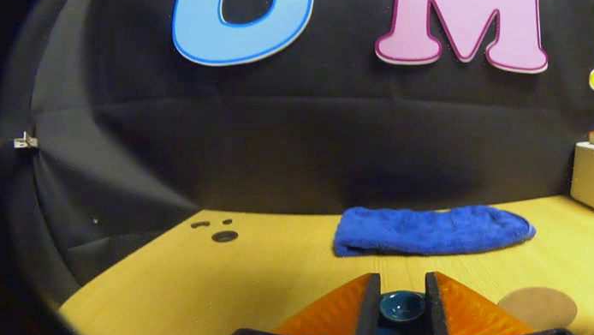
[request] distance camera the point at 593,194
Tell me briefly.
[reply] The point at 593,194 lies at roughly 31.2 cm from the camera.
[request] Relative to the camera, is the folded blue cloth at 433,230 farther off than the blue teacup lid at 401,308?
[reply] Yes
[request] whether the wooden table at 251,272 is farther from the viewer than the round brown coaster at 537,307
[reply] Yes
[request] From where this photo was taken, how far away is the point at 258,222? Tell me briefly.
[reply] The point at 258,222 appears at a camera distance of 59.1 cm.
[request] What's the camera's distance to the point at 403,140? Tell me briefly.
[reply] Seen from the camera, the point at 403,140 lies at a depth of 45.5 cm.
